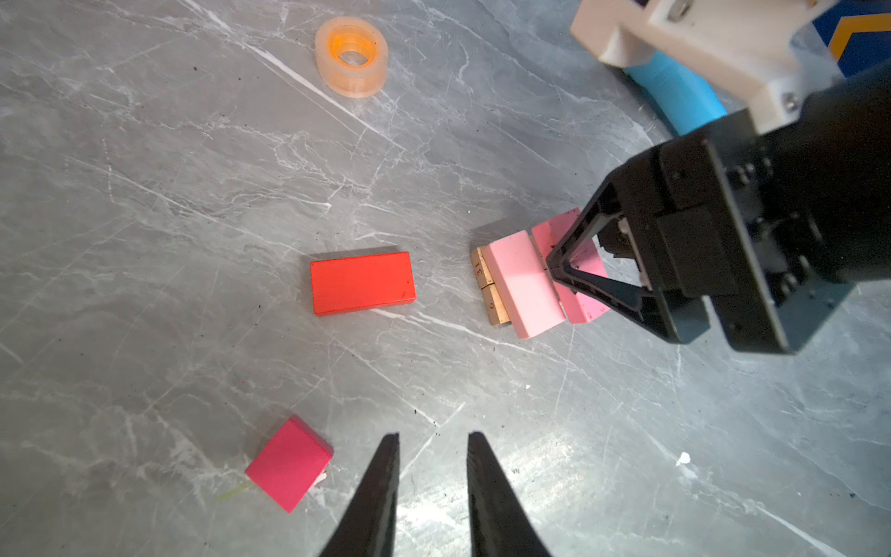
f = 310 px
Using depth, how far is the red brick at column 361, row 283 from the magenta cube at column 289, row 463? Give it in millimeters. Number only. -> 94
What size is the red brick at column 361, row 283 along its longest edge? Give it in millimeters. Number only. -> 60
